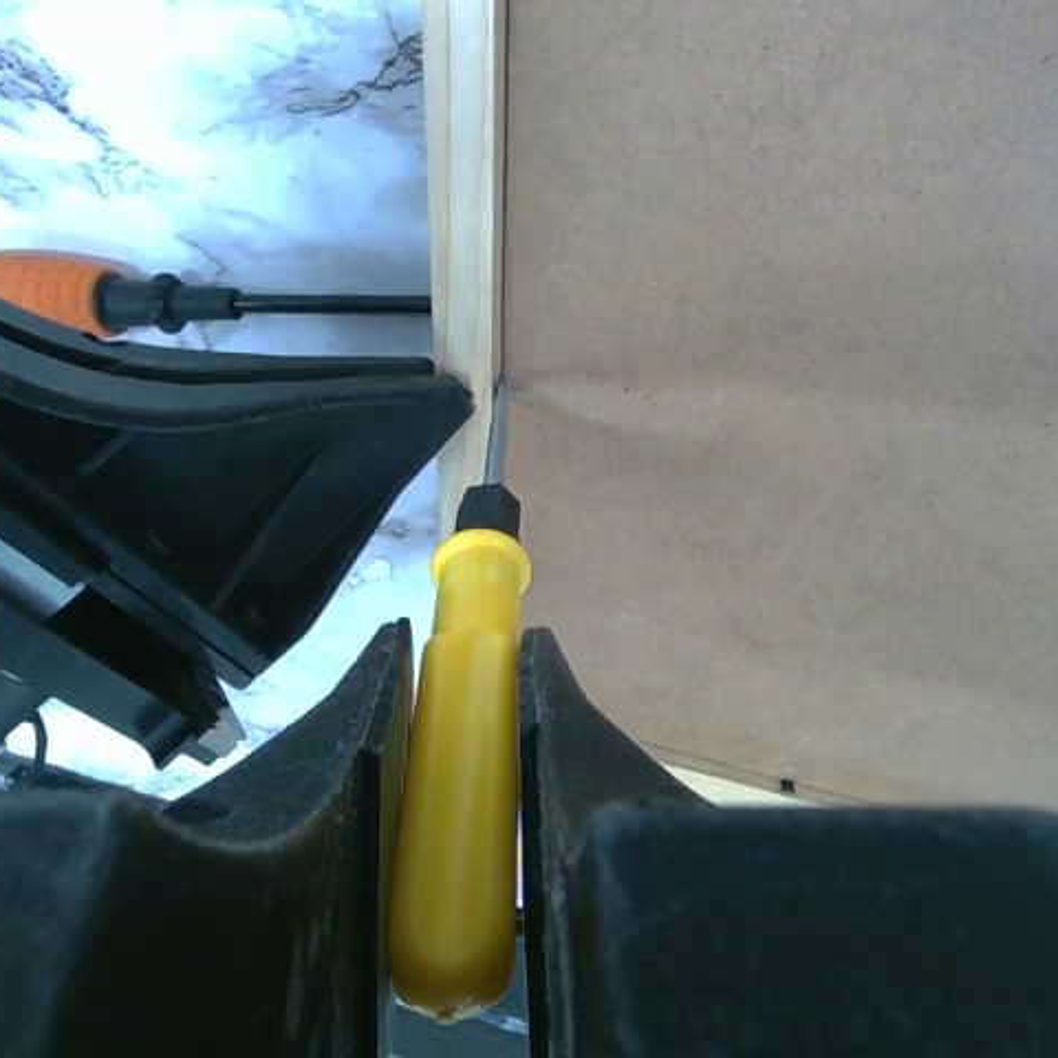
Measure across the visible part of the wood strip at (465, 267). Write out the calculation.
Actual size ≈ 1.5 cm
Opposite edges: (433, 267), (501, 267)
Size in the image = 501 - 433 = 68 px
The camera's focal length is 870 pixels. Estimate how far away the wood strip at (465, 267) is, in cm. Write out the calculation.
Depth = focal length * actual size / size in the image = 870 * 1.5 / 68 = 19.2 cm
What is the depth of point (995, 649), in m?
0.214
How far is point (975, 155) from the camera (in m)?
0.156
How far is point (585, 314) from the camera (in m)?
0.198
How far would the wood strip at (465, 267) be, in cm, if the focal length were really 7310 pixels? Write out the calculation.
Depth = focal length * actual size / size in the image = 7310 * 1.5 / 68 = 161.2 cm
